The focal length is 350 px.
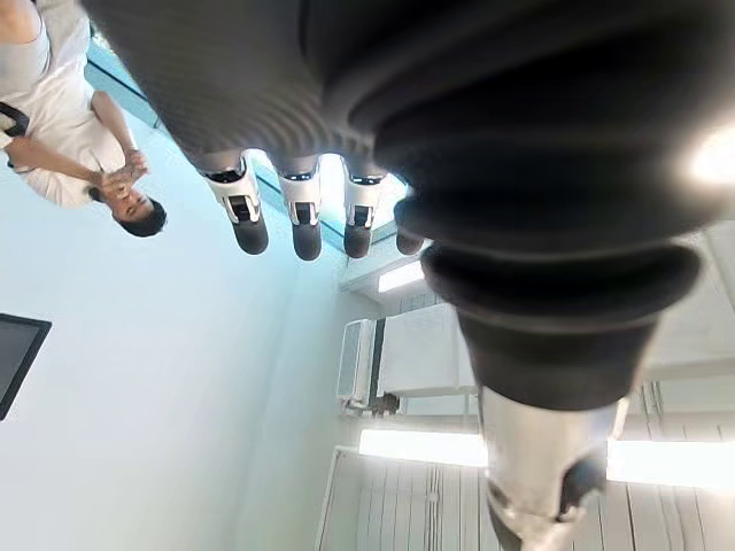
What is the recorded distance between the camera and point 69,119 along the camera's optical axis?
119.4 centimetres

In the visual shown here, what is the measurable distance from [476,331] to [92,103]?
67.59 inches

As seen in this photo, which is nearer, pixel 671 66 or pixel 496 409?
pixel 671 66

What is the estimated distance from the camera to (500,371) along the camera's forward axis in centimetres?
7.0

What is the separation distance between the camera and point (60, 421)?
6.208 ft

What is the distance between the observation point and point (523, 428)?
75mm

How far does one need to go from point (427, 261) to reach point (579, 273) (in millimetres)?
30

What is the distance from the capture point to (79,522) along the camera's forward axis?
1.821 metres

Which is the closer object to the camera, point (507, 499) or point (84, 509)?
point (507, 499)

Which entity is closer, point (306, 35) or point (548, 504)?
point (306, 35)

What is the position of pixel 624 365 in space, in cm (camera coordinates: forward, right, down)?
(6.2, 4.4, 1.4)

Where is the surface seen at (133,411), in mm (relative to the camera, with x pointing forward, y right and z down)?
(2110, -1479, 755)

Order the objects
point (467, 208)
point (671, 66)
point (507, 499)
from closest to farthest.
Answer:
point (671, 66) < point (467, 208) < point (507, 499)

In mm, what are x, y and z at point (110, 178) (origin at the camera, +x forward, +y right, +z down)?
(1229, -944, -385)

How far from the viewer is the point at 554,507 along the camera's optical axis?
0.080 metres

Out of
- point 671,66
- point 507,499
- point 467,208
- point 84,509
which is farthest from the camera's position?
point 84,509

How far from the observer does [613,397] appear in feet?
0.215

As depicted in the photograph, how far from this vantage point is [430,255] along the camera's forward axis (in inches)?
3.05

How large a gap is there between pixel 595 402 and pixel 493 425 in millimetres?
26

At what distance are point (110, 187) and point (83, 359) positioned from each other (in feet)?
4.490

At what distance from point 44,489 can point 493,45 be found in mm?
2683

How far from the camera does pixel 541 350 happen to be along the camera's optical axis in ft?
0.204
